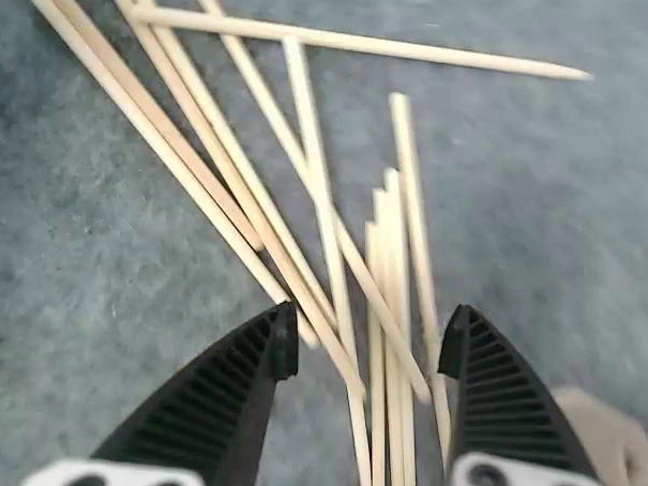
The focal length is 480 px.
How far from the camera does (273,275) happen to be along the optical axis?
0.195 metres

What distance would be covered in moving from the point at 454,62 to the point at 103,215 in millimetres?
158

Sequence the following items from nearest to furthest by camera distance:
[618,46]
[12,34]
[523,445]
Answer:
1. [523,445]
2. [12,34]
3. [618,46]

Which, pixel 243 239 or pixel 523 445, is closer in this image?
pixel 523 445

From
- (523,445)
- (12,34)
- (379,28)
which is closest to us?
(523,445)

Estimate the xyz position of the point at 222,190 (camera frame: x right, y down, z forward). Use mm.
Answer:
(-40, -21, 189)

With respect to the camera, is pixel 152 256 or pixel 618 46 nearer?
pixel 152 256

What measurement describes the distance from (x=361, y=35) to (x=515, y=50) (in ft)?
0.243

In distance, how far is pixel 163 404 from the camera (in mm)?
91

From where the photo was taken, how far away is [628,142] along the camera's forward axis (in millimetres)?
235

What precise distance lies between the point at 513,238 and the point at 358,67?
10.4 cm

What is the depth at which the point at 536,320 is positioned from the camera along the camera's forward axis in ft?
0.736

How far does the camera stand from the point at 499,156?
21.8cm

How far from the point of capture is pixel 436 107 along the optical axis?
211 millimetres

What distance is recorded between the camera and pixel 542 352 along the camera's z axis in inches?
8.89

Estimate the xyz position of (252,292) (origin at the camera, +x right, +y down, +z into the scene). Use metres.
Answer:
(-0.029, 0.020, 0.193)

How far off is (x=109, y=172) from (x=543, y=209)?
0.187 m

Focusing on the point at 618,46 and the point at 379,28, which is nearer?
the point at 379,28

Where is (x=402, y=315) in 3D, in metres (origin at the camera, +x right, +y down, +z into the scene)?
(0.033, 0.030, 0.202)

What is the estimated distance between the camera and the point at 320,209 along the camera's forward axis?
196 mm

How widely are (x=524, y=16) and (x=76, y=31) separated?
0.189 m

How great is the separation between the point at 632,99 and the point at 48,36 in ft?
0.847

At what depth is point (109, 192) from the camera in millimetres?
181
